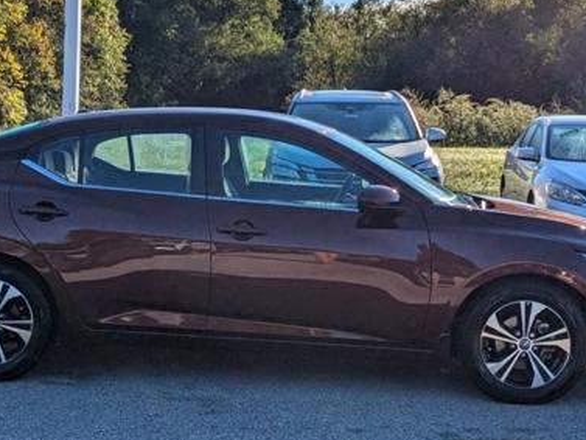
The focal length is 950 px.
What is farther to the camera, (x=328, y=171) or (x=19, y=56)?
(x=19, y=56)

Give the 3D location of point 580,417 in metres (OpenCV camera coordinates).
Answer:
(1.53, 1.05, 5.13)

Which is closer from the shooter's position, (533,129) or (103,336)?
(103,336)

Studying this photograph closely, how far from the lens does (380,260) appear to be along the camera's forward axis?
5158 millimetres

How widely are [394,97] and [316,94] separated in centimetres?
102

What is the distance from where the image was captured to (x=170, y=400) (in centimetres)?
518

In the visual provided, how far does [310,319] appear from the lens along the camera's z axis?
5215mm

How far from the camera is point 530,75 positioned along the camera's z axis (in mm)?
45932

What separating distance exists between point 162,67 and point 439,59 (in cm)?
1686

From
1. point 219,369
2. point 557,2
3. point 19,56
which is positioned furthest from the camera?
point 557,2

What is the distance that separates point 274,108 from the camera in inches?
2124

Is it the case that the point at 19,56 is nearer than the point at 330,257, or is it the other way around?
the point at 330,257

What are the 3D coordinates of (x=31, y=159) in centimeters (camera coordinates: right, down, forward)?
(-151, -35, 546)

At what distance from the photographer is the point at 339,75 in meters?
52.1

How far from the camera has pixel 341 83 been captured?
5174cm

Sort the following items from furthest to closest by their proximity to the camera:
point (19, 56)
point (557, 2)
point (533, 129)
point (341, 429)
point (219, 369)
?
point (557, 2) → point (19, 56) → point (533, 129) → point (219, 369) → point (341, 429)

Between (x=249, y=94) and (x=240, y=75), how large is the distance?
139 cm

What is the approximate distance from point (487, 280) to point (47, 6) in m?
38.7

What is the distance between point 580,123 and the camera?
1130 centimetres

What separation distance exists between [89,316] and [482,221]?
2.25 metres

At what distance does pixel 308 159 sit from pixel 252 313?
0.92 meters

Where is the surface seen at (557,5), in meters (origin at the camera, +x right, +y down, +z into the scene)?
(13.05, -10.61, 47.37)

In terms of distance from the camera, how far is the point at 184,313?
5.27m
